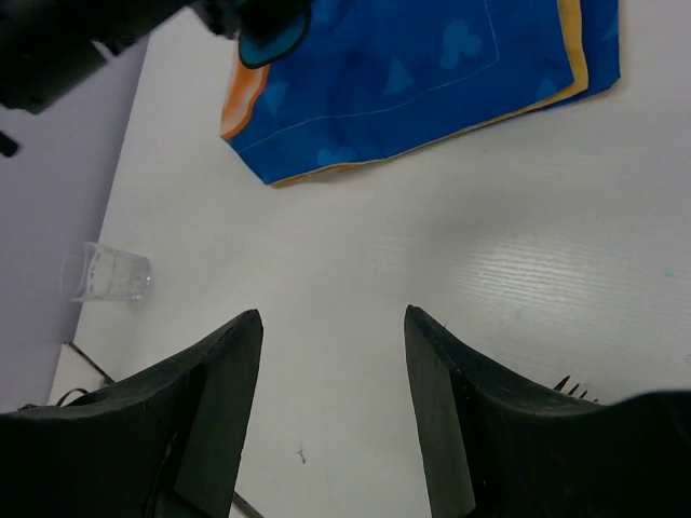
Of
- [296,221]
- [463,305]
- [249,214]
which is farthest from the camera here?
[249,214]

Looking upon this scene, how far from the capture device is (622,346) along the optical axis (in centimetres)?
23.8

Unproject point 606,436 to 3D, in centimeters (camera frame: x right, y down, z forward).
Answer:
(2.3, 1.6, 3.8)

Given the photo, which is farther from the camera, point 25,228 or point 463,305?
point 25,228

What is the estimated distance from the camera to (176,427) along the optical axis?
74mm

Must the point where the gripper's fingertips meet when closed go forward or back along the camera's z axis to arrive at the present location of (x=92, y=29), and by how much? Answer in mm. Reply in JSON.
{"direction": "forward", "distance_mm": 43}

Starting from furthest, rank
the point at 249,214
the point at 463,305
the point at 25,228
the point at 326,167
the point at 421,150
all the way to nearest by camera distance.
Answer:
1. the point at 25,228
2. the point at 249,214
3. the point at 326,167
4. the point at 421,150
5. the point at 463,305

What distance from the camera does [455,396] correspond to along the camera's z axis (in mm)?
77

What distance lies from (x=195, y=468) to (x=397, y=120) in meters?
0.328

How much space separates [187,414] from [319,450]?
30.8 cm

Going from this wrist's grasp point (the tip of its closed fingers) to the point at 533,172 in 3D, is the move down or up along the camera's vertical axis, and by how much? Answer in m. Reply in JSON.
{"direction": "up", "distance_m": 0.080}

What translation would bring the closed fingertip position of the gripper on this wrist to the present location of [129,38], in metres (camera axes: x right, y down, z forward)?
(-0.101, -0.129, 0.057)

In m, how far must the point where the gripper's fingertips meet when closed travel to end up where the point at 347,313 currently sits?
0.217

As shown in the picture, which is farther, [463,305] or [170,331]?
[170,331]

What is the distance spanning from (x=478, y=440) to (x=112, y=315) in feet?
2.290

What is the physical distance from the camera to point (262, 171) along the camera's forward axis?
0.445 meters

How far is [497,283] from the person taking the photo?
0.949ft

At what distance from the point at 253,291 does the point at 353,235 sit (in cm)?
13.8

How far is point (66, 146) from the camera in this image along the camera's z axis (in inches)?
27.93

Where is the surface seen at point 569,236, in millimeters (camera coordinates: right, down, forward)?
(139, -16, 266)

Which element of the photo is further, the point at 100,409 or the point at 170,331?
the point at 170,331

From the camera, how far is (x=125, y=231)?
0.668 m

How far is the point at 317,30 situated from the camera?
41.0cm

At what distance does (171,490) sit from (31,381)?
0.865m

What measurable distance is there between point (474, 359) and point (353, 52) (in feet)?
1.212

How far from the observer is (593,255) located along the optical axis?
256 mm

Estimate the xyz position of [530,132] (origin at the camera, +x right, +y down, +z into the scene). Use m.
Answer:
(0.126, -0.090, 0.292)
